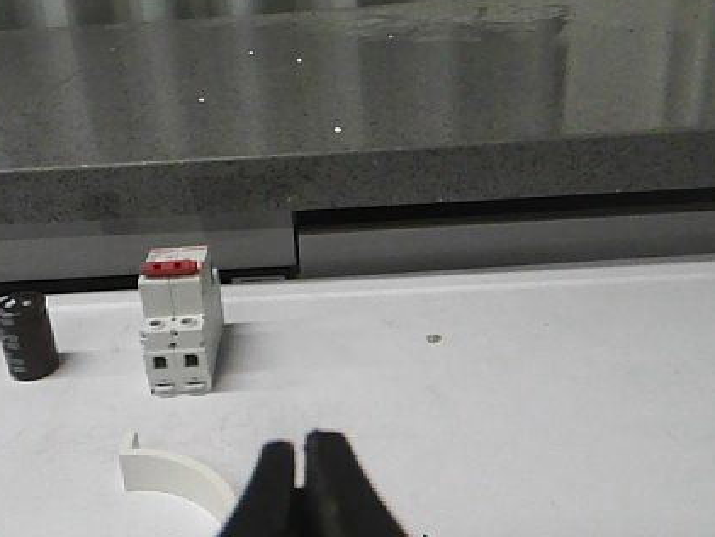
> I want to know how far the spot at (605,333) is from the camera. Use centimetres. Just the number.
51.2
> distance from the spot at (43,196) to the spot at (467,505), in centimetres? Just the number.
34.3
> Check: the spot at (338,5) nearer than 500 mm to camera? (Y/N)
N
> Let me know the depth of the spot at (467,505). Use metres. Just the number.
0.382
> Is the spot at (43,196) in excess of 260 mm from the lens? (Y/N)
Y
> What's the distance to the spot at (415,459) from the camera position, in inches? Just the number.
16.2
